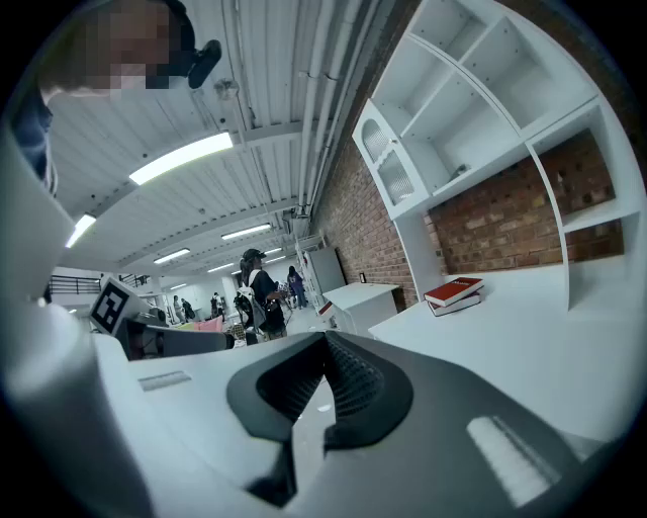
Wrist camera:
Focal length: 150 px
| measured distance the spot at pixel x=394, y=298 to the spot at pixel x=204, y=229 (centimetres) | 393.8 |
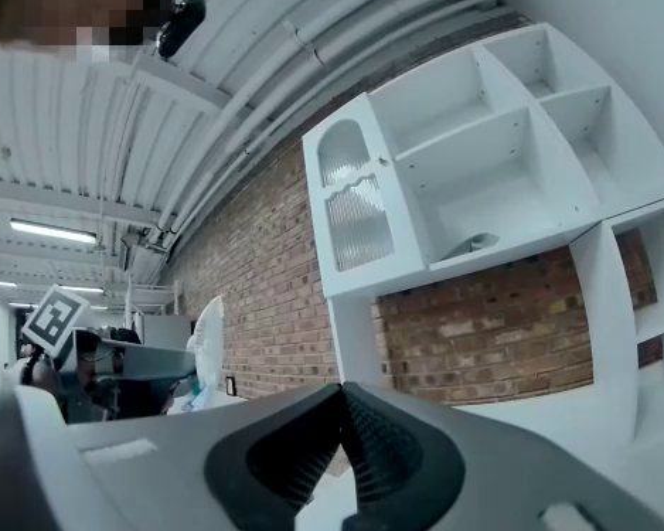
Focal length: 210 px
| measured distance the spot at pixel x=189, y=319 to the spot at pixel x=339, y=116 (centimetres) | 235.9 |
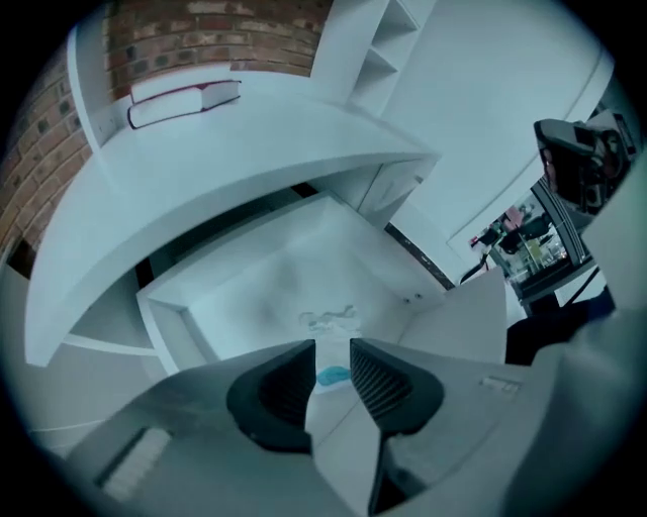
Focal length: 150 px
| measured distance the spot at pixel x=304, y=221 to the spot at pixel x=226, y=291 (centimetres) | 16.6 |
